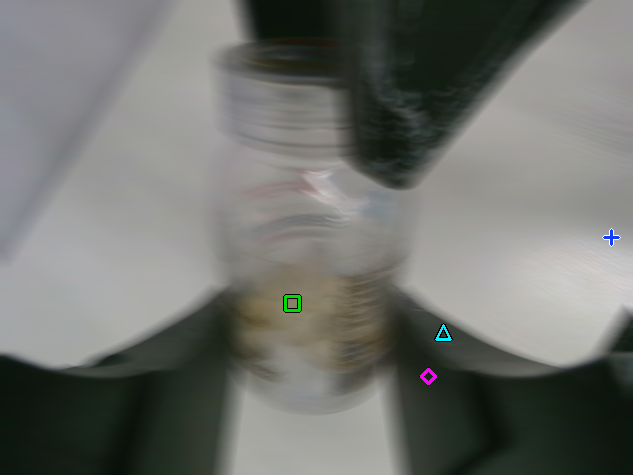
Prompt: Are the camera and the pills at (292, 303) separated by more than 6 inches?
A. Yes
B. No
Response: B. No

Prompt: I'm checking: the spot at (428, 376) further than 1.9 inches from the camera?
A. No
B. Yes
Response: B. Yes

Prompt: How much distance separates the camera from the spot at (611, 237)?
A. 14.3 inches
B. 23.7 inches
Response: A. 14.3 inches

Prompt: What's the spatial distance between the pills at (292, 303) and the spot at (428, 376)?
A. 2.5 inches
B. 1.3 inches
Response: B. 1.3 inches

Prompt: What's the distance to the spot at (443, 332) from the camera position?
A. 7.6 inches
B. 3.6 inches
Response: B. 3.6 inches

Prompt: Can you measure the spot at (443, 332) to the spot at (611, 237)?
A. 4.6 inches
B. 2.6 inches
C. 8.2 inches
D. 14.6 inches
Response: D. 14.6 inches

